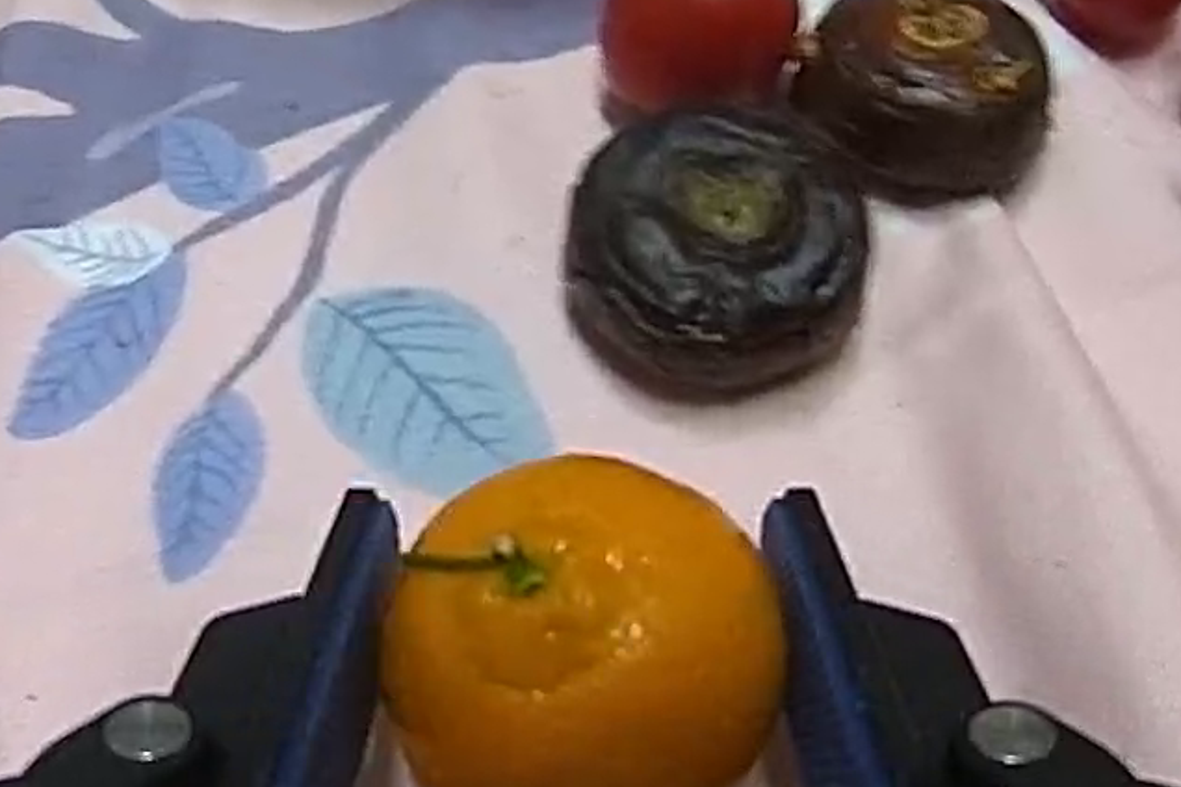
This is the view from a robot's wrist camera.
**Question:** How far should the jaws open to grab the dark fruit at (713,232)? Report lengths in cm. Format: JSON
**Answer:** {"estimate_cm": 3.9}

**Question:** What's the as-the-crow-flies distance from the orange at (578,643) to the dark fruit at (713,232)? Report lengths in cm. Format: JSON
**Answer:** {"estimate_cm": 6.4}

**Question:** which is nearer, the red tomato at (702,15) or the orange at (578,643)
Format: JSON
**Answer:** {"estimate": "orange"}

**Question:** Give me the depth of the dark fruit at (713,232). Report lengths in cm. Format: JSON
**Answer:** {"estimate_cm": 14.6}

